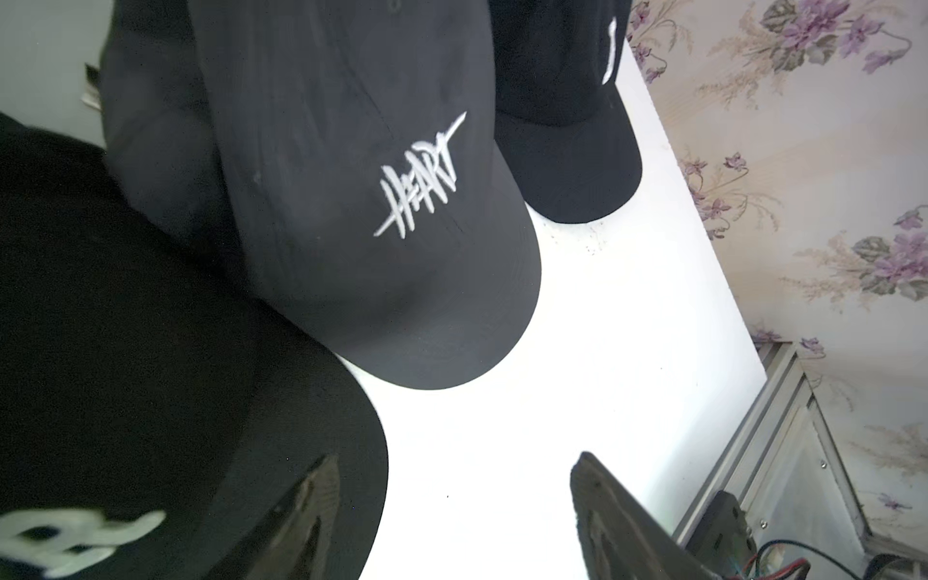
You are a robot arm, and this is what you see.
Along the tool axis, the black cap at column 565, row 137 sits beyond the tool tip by 21.7 cm.
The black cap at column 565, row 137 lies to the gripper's right.
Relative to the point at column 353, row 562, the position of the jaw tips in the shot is higher.
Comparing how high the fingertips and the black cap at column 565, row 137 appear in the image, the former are lower.
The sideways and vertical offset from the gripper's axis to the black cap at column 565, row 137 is 8.5 cm right and 7.0 cm up.
